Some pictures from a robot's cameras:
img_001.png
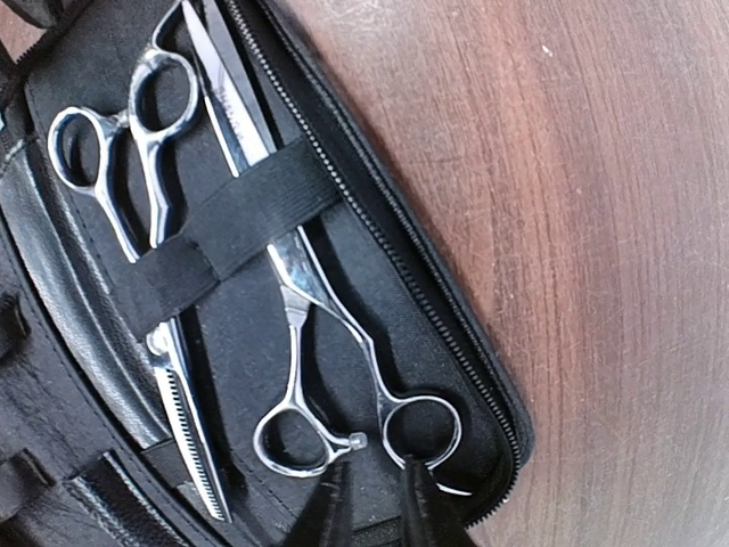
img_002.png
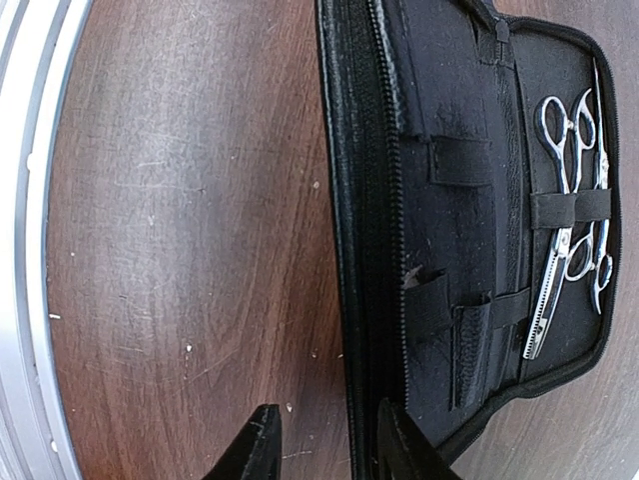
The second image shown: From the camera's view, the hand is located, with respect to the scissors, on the left.
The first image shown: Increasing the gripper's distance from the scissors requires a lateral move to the right.
